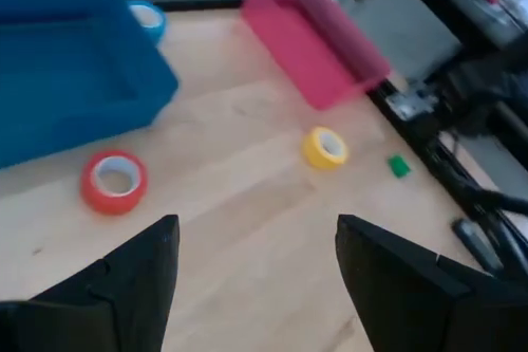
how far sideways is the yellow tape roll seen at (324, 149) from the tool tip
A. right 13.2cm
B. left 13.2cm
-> A
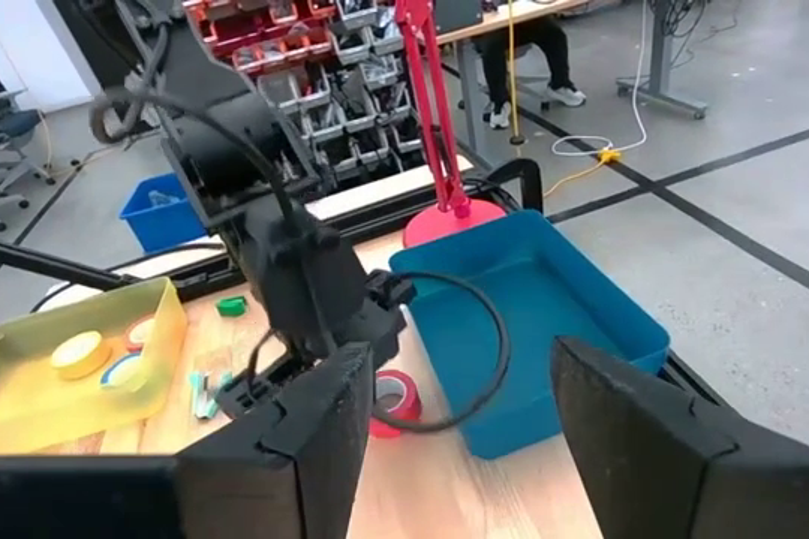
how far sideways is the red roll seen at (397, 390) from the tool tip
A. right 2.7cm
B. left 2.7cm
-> B
